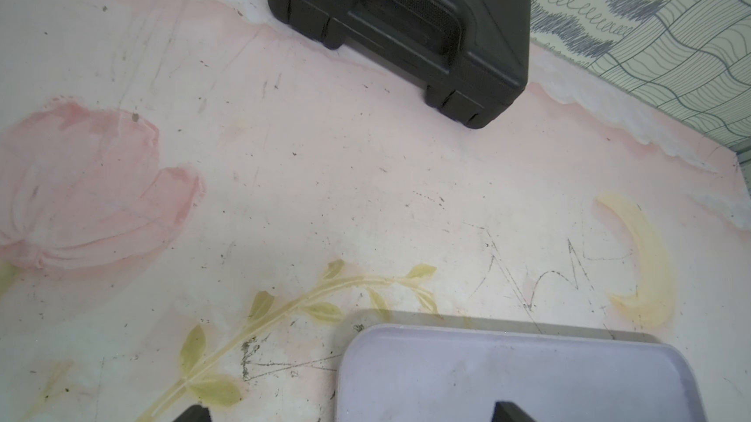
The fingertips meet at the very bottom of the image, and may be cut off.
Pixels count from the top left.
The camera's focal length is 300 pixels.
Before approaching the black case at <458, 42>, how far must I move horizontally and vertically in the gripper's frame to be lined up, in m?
It's 0.089 meters right and 0.125 meters up.

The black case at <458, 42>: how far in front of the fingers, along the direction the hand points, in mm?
236 millimeters in the pointing direction.

